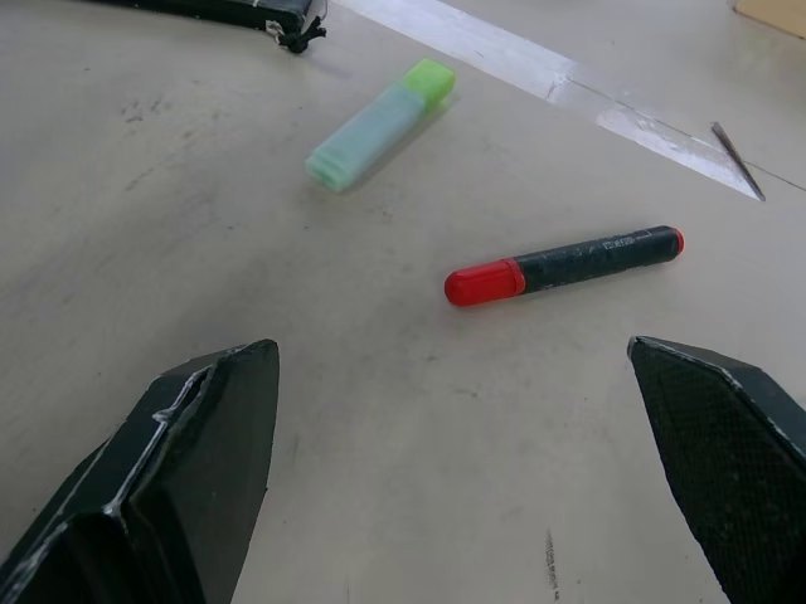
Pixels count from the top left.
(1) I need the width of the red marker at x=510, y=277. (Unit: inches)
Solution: 0.6 in
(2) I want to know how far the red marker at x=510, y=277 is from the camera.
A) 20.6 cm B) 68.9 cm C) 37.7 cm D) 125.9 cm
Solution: A
